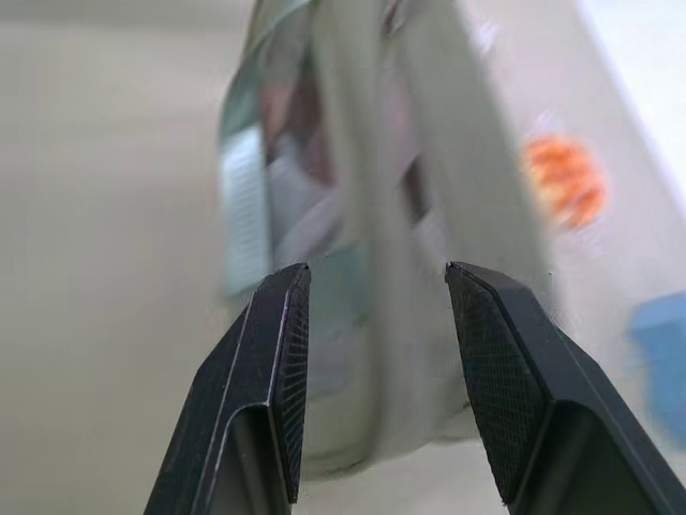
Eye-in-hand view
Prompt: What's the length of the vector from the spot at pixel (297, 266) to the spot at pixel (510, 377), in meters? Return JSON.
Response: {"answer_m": 0.047}

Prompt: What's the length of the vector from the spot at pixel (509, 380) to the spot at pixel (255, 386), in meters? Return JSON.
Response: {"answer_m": 0.039}

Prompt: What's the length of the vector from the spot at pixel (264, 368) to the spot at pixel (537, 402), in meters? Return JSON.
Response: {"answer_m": 0.039}

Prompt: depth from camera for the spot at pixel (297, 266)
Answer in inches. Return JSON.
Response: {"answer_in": 3.6}

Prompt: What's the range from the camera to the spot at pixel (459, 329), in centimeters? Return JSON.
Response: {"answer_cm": 9.3}

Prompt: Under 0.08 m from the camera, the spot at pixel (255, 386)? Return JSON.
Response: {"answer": true}

